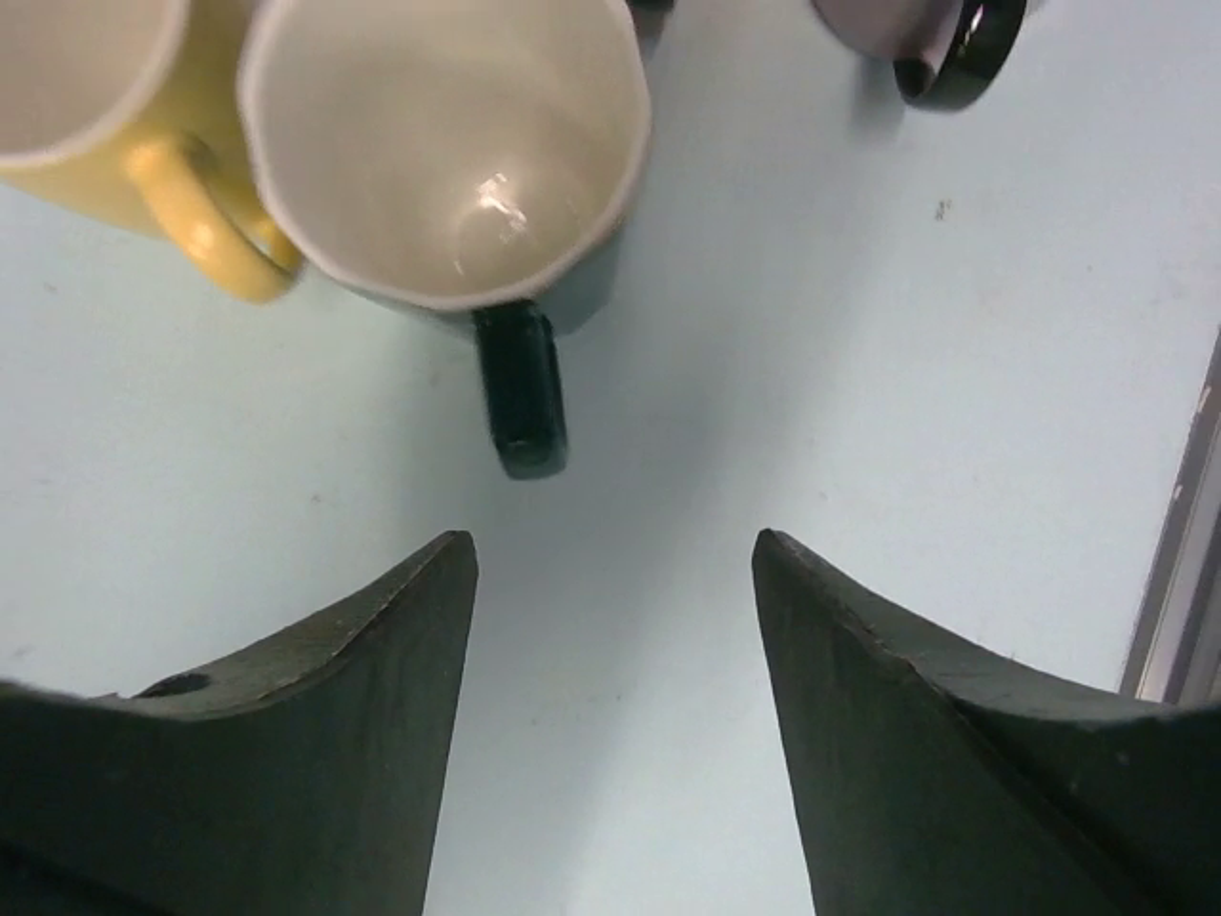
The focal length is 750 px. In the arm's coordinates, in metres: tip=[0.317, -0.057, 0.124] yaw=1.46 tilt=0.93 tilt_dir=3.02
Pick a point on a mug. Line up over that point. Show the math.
Mug: pixel (121, 124)
Where the gripper would land: (615, 525)
Error right in the image ≈ -0.107 m
Error up in the image ≈ 0.092 m
Image right, in the arm's axes = (cos(yaw), sin(yaw)) = (cos(1.46), sin(1.46)) = (0.111, 0.994)
Image up, in the arm's axes = (-sin(yaw), cos(yaw)) = (-0.994, 0.111)
Move = error right * image right + error up * image up = -0.107 * (0.111, 0.994) + 0.092 * (-0.994, 0.111) = (-0.103, -0.096) m
New position = tip + move = (0.317, -0.057) + (-0.103, -0.096) = (0.214, -0.153) m
Distance to move = sqrt((-0.103)^2 + (-0.096)^2) = 0.141 m
Lined up before moving (within 0.02 m)? 0.141 >= 0.02, so no
